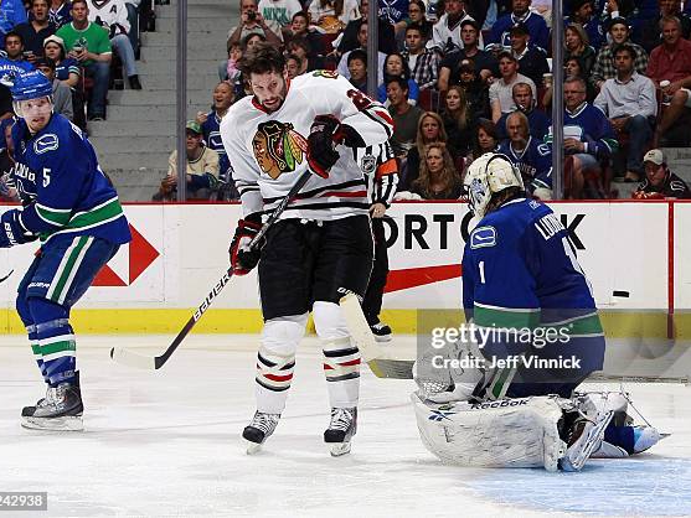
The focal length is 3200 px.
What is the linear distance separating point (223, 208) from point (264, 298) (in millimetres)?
8623

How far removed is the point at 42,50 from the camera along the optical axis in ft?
63.4

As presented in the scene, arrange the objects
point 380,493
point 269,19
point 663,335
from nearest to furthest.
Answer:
point 380,493
point 663,335
point 269,19

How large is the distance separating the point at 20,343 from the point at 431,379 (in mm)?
8021

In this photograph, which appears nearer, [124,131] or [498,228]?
[498,228]

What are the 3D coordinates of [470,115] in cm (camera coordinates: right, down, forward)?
(74, -84, 1883)

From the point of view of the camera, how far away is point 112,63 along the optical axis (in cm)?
1939

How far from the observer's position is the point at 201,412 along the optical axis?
1174 centimetres

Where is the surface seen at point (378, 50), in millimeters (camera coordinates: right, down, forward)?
(196, -1223, 18703)

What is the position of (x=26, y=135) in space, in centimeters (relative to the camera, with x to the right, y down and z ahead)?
(-107, -41, 1074)

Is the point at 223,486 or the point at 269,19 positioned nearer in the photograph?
the point at 223,486

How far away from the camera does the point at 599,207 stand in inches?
696

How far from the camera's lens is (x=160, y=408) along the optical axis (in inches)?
471

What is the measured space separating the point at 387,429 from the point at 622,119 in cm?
815

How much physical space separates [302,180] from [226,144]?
431 mm

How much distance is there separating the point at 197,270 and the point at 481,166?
929 centimetres

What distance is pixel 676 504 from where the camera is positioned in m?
7.76

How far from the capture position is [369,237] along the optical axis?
32.5 feet

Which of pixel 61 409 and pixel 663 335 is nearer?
pixel 61 409

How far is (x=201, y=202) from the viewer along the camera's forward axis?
18.3 meters

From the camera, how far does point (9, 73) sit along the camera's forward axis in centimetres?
1104

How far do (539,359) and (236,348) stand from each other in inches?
310

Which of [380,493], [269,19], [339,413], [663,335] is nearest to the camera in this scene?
[380,493]
